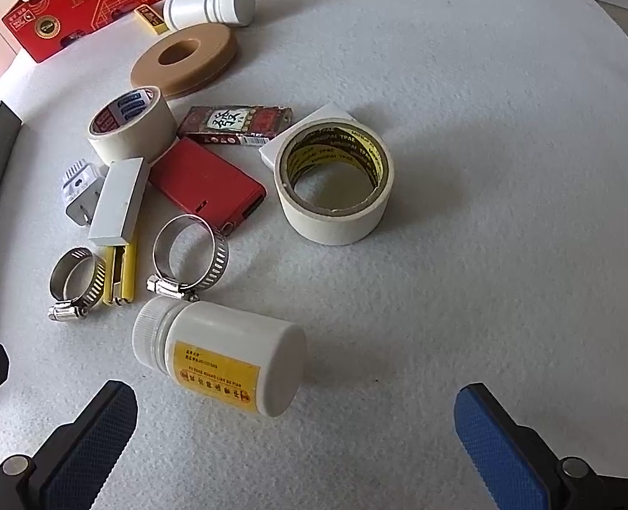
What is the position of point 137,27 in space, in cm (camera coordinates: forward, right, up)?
(31.5, -17.8, 23.9)

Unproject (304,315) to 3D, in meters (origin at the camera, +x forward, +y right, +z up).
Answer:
(0.159, -0.004, -0.025)

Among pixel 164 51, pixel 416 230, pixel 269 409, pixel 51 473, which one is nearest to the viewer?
pixel 51 473

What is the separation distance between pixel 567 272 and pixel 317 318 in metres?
0.116

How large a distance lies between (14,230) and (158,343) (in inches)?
7.52

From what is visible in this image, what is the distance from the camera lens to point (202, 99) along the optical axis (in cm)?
23.0

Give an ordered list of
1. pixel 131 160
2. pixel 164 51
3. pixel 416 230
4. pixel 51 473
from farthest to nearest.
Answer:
pixel 164 51 → pixel 131 160 → pixel 416 230 → pixel 51 473

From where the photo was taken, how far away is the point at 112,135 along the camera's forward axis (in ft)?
0.594

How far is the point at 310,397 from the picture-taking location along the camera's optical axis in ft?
0.470

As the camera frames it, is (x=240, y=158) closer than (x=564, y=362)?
No

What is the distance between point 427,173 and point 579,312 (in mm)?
98

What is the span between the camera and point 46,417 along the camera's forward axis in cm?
15.3

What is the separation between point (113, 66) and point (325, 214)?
283mm

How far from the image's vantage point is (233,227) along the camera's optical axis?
179 millimetres

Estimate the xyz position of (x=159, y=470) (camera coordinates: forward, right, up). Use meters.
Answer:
(0.136, -0.066, -0.093)

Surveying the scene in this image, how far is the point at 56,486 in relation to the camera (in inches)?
2.17

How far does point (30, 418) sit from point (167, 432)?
0.310 feet

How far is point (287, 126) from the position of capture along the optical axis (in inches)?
7.91

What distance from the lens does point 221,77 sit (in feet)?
0.781

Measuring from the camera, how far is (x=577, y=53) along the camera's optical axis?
0.686 ft

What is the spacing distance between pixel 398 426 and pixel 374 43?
0.231 meters

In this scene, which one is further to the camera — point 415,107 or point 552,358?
point 415,107

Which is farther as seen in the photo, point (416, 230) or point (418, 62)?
point (418, 62)
